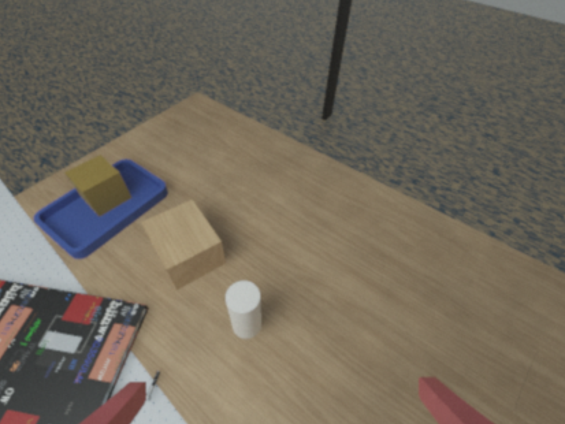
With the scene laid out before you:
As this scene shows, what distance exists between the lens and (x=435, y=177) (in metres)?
1.760

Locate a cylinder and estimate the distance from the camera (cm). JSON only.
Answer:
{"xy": [244, 309], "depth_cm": 25.6}

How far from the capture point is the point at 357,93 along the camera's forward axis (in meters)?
2.273

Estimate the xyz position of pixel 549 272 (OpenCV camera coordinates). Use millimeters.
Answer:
(303, 69, 363)

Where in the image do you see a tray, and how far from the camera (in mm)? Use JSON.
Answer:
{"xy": [93, 229], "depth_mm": 377}

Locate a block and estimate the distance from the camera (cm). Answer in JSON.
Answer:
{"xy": [185, 244], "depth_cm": 31.8}

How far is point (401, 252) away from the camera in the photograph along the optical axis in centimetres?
37.4

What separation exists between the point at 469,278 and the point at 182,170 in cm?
38.5

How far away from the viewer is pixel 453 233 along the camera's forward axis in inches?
15.53

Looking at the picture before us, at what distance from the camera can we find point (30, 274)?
1.114 ft

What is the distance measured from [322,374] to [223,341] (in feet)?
0.318

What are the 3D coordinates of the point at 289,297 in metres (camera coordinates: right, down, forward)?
(0.007, 0.090, 0.333)

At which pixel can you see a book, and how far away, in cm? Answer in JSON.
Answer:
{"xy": [22, 364], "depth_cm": 27.2}

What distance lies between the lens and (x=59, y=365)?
0.273 m

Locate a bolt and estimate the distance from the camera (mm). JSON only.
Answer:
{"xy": [152, 386], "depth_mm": 271}

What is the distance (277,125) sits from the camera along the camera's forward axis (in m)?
2.012

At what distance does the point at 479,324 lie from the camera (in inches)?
12.66
